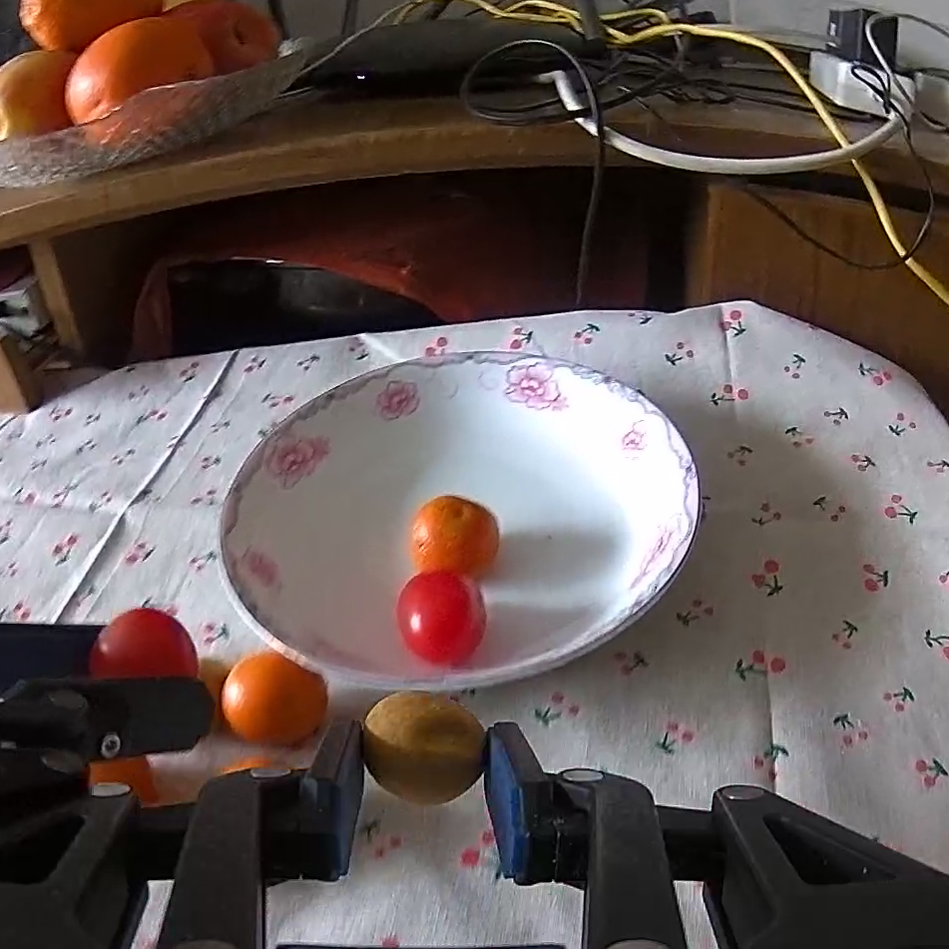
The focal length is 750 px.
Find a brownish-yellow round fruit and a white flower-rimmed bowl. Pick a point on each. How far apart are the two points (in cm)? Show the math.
Brownish-yellow round fruit: at (422, 747), depth ~ 13.0 cm
White flower-rimmed bowl: at (315, 433), depth ~ 31.5 cm
Gap in the image plane ~ 10.0 cm
Depth gap = 31.5 - 13.0 = 18.5 cm
Straight-line distance = sqrt(gap in the image plane**2 + depth gap**2) = sqrt(10.0**2 + 18.5**2) = 21.0 cm
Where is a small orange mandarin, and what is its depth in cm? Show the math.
Pixel: (455, 535)
Edge pixels: (409, 531), (500, 540)
Size in the image = sqrt((500 - 409)**2 + (540 - 531)**2) = 91 px
True size ~ 3.2 cm
Depth = focal length * true size / size in the image = 750 * 3.2 / 91 = 26.4 cm
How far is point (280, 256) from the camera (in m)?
0.428
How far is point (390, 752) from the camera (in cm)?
13.1
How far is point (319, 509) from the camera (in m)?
0.303
